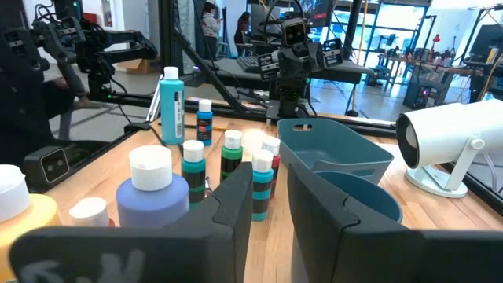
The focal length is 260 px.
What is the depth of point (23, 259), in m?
0.034
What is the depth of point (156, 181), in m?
0.179
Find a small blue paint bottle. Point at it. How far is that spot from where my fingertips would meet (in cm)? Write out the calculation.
Where the fingertips would meet: at (273, 187), depth ≈ 10.9 cm
Small blue paint bottle: at (205, 114), depth ≈ 54.0 cm
Ahead = object depth - fingertip depth = 54.0 - 10.9 = 43.1 cm
Right of the fingertips ≈ -10.3 cm
Down from the fingertips ≈ -8.0 cm
Straight-line distance = √(ahead² + right² + down²) = √(43.1² + (-10.3)² + (-8.0)²) = 45.0 cm
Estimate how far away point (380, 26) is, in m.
4.351
